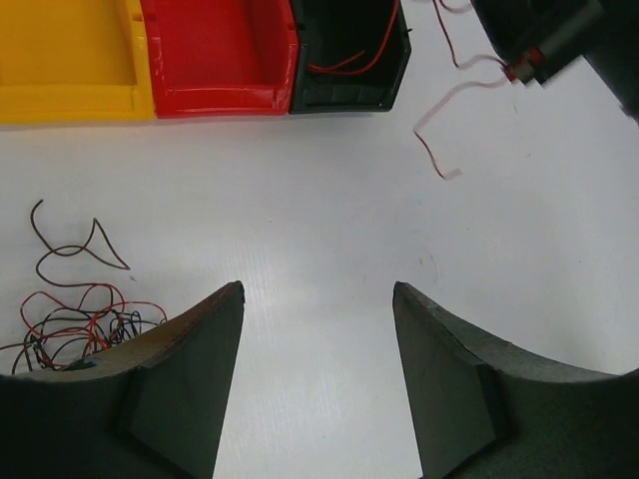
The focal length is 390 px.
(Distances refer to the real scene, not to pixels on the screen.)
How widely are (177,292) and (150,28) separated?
21.3 cm

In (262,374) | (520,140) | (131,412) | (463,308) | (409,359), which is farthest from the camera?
(520,140)

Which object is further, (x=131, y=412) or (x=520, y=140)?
(x=520, y=140)

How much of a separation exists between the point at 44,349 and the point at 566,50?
39.0 centimetres

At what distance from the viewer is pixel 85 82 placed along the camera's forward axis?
32.8 centimetres

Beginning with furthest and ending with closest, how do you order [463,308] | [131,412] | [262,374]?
1. [463,308]
2. [262,374]
3. [131,412]

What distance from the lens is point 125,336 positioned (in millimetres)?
326

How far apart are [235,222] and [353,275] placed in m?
0.14

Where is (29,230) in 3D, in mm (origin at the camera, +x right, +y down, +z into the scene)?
(-234, -18, 305)

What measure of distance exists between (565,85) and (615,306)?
35.2 cm

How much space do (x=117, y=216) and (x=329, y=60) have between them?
0.890 ft

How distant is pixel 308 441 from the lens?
1.245 ft

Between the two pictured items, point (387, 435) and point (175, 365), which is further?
point (387, 435)

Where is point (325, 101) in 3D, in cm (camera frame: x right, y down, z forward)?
(0.5, -14.8, 37.9)

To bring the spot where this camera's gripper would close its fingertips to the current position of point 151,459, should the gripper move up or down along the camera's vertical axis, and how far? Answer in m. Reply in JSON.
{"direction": "down", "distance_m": 0.021}

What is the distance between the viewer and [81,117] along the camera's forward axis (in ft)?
0.99

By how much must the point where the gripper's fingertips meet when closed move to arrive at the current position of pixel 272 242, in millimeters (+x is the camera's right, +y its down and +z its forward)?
(-46, -25, 233)

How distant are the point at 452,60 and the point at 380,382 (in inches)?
16.42

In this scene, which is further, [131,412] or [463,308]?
[463,308]

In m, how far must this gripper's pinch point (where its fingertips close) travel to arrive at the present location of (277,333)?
0.24

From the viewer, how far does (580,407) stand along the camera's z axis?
0.04 m

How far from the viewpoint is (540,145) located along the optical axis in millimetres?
550

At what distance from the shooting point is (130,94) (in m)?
0.30

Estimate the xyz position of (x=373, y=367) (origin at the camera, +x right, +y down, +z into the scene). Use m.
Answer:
(0.057, 0.124, 0.413)

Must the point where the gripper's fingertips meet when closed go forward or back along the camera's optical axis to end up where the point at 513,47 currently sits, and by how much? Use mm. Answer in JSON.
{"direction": "forward", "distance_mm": 40}

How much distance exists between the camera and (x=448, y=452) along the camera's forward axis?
3.32 inches

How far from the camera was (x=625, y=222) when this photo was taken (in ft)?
2.00
